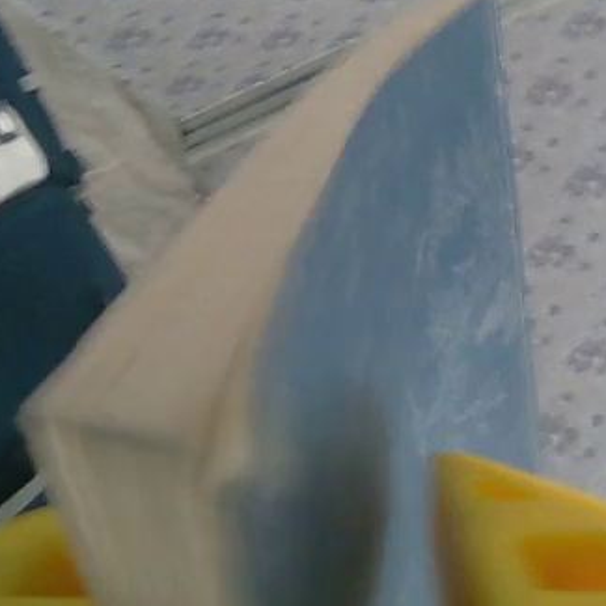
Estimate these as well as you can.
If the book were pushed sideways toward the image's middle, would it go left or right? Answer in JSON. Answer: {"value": "right"}
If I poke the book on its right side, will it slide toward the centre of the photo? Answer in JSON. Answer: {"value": "no"}
